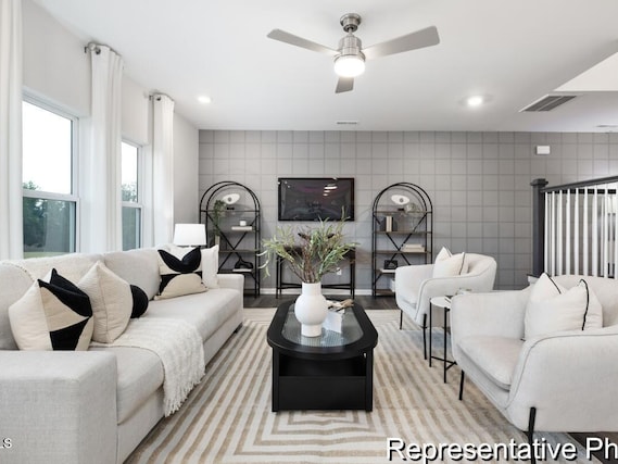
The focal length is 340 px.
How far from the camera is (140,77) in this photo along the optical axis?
3.54 metres

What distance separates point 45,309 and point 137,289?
73cm

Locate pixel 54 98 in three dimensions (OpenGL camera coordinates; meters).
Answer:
(-1.93, 1.02, -2.64)

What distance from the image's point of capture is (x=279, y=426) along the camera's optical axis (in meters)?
1.81

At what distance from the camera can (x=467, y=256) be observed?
3261mm

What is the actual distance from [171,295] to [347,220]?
296 cm

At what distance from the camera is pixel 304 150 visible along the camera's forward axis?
5.29 m

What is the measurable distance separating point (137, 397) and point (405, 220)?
4.48 meters

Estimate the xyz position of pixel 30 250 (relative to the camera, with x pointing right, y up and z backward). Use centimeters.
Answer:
(-208, -14, -261)

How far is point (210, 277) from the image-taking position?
3.22m

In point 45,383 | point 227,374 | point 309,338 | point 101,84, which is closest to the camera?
point 45,383

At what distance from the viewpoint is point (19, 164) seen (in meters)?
2.12

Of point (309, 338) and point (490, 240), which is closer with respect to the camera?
point (309, 338)

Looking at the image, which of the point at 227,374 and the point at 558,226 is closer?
the point at 227,374

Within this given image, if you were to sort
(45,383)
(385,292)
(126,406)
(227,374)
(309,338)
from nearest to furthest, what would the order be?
(45,383), (126,406), (309,338), (227,374), (385,292)

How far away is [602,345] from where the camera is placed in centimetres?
130

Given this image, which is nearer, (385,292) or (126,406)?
(126,406)

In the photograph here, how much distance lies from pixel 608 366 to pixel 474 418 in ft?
2.63

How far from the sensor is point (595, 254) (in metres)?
2.99

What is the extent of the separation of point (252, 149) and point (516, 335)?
14.5ft

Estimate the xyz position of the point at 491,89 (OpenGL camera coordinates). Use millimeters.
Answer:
(1988, 1547, -3568)

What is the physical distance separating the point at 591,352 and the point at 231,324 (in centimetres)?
261

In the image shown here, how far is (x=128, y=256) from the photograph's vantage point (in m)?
2.66
